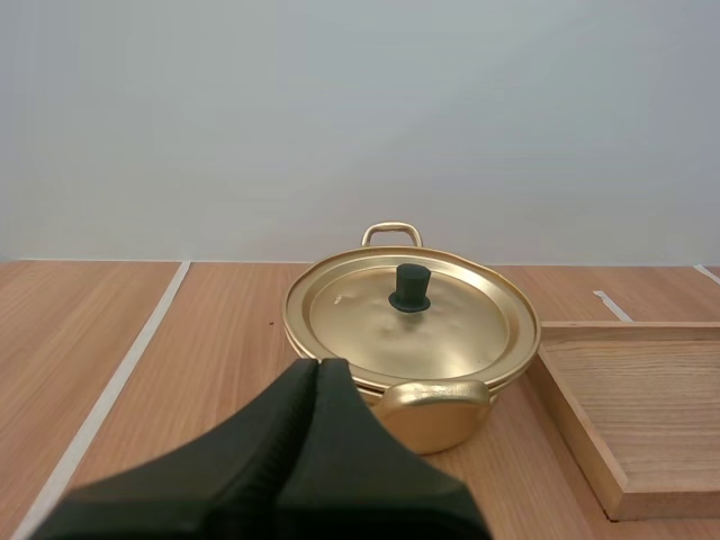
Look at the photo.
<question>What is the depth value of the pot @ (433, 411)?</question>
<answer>I'd estimate 22.1 centimetres.</answer>
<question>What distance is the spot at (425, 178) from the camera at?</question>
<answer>The spot at (425, 178) sits about 46.6 centimetres away.</answer>
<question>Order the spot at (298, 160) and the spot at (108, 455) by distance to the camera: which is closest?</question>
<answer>The spot at (108, 455), I think.</answer>
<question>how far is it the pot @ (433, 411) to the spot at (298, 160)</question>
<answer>My estimate is 30.8 centimetres.</answer>
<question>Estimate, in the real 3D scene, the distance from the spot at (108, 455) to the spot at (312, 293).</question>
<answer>Around 16.3 centimetres.</answer>
